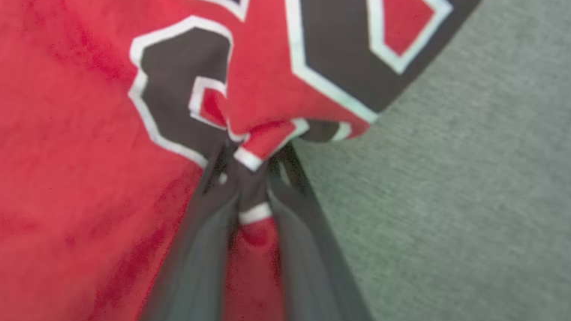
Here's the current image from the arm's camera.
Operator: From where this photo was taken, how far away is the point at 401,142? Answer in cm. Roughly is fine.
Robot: 12 centimetres
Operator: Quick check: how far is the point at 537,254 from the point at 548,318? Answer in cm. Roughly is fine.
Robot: 2 centimetres
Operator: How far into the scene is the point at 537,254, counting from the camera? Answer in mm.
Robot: 131 millimetres
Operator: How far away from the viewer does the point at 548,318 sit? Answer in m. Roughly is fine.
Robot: 0.13 metres
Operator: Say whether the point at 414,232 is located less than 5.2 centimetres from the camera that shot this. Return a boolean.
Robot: false
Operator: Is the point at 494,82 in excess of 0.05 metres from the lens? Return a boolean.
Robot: true
